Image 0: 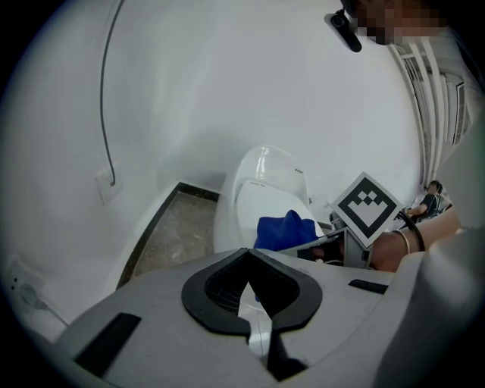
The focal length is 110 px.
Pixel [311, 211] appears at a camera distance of 118 centimetres.
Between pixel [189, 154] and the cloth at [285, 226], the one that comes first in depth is the cloth at [285, 226].
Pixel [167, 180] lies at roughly 71 centimetres from the camera.
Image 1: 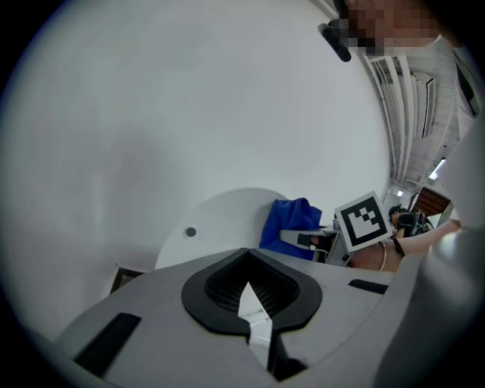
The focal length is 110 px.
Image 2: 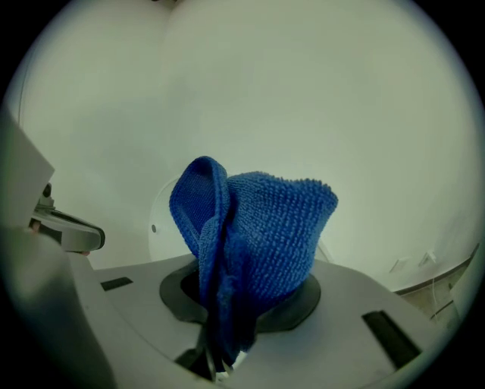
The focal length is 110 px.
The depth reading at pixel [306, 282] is 4 centimetres.
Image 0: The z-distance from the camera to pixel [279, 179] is 56 centimetres.
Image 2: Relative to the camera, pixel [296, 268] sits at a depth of 4 centimetres.
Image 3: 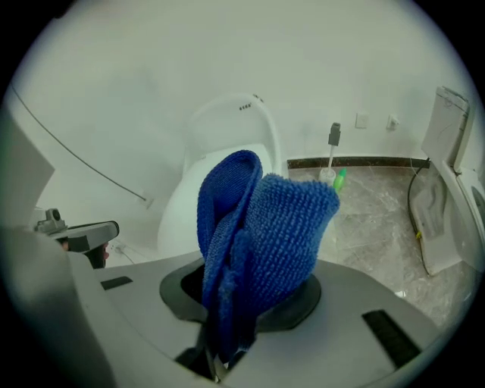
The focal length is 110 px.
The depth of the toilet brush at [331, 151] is 51 centimetres.
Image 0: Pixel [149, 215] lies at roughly 51 centimetres from the camera.
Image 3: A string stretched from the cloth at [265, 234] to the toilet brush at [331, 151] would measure 69 centimetres.
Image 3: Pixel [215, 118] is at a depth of 41 centimetres.
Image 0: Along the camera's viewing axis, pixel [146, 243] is 46 centimetres out.
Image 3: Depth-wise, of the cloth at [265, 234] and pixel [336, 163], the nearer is the cloth at [265, 234].
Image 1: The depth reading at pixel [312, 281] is 5 centimetres.
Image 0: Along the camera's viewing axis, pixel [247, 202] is 37 centimetres out.
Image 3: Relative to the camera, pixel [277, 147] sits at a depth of 33 centimetres.
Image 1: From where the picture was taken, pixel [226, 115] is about 38 centimetres away.
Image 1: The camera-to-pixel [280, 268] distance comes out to 7 centimetres.
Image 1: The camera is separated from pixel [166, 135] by 33 centimetres.
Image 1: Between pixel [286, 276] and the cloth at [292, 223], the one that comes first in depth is pixel [286, 276].
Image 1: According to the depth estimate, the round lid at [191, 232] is 17 centimetres from the camera.
